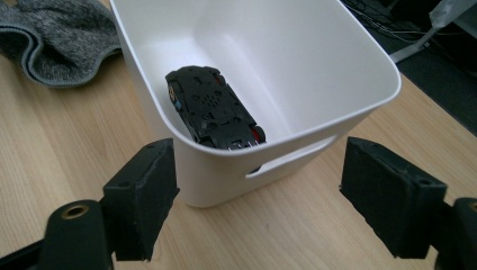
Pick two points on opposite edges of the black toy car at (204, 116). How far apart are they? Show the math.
Actual size: about 6.3 cm
Endpoints: (188, 129), (234, 94)
Size in the image = sqrt((234 - 188)^2 + (129 - 94)^2) = 58 px
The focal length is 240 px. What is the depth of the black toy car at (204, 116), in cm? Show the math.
Distance from the camera = focal length * actual size / size in the image = 240 * 6.3 / 58 = 26.1 cm
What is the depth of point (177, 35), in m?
0.36
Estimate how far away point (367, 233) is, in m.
0.28
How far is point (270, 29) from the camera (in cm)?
31.6
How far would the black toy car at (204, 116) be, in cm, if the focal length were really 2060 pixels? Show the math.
Distance from the camera = focal length * actual size / size in the image = 2060 * 6.3 / 58 = 223.8 cm
